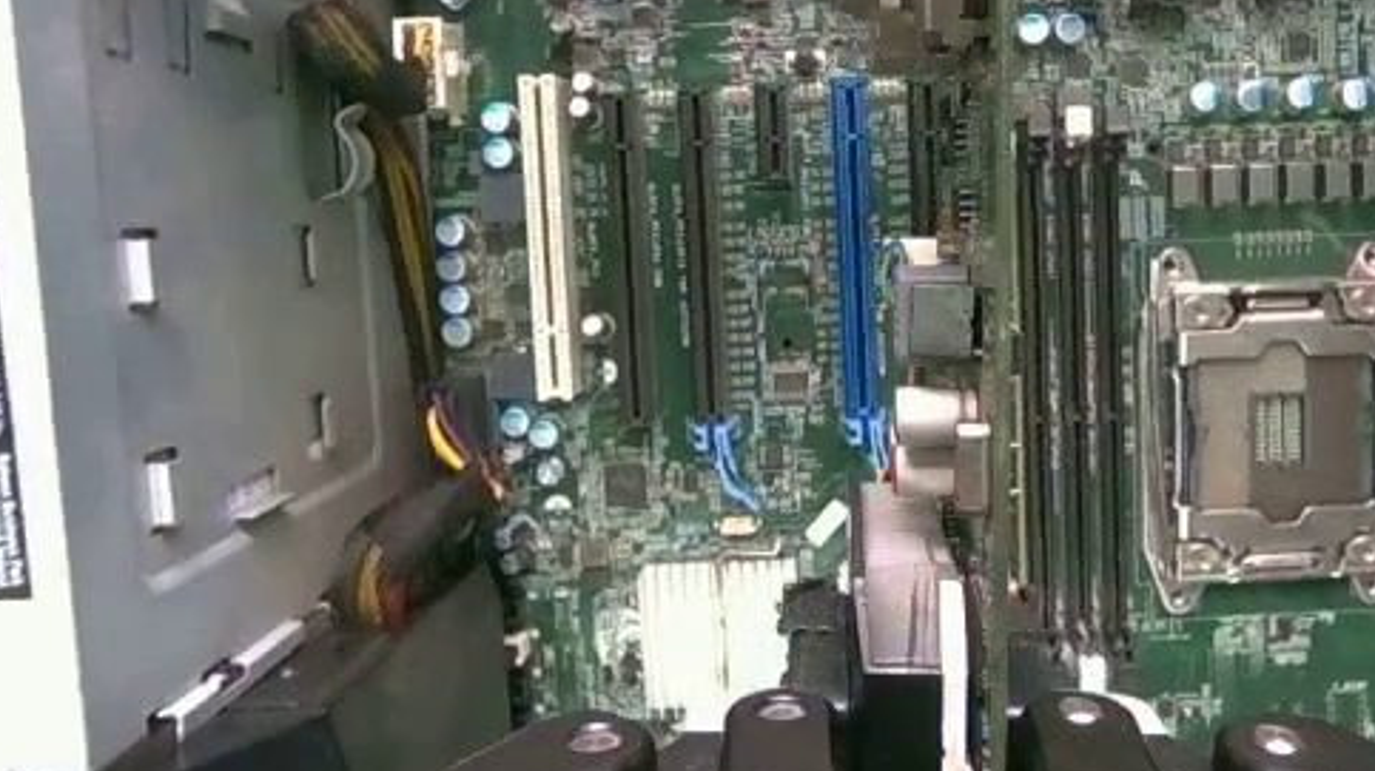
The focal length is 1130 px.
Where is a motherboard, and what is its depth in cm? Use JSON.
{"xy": [1197, 217], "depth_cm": 30.9}
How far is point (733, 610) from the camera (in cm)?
30.9
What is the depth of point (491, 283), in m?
0.307
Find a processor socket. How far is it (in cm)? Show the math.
Location: (1273, 379)
Edges: (1270, 284), (1282, 582)
Size in the image = √((1282 - 1270)² + (582 - 284)²) = 298 px
Real size ≈ 8.4 cm
Depth = focal length × real size / size in the image = 1130 × 8.4 / 298 = 31.9 cm
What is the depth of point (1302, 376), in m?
0.310
